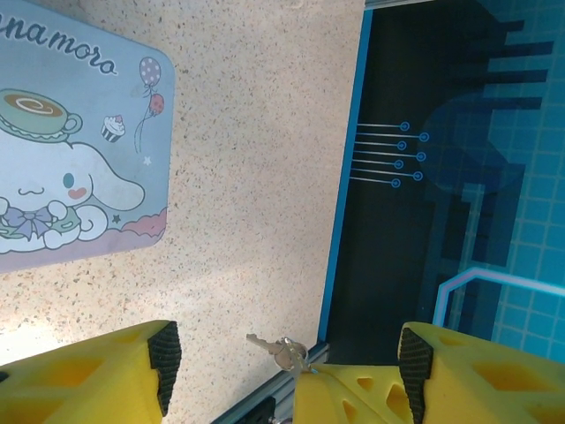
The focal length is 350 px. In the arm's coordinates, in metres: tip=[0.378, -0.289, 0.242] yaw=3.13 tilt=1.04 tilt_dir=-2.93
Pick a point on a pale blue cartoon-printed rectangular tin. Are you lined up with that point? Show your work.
Pale blue cartoon-printed rectangular tin: at (86, 93)
Where the gripper would land, going straight down: (26, 236)
Error right in the image ~ 0.040 m
Error up in the image ~ 0.070 m
Image right, in the arm's axes = (cos(yaw), sin(yaw)) = (cos(3.13), sin(3.13)) = (-1.000, 0.012)
Image up, in the arm's axes = (-sin(yaw), cos(yaw)) = (-0.012, -1.000)
Move = error right * image right + error up * image up = 0.040 * (-1.000, 0.012) + 0.070 * (-0.012, -1.000) = (-0.041, -0.070) m
Goal = tip + move = (0.378, -0.289) + (-0.041, -0.070) = (0.337, -0.359) m
Distance to move = sqrt((-0.041)**2 + (-0.070)**2) = 0.081 m
Lined up (within 0.02 m)? 0.081 >= 0.02, so no
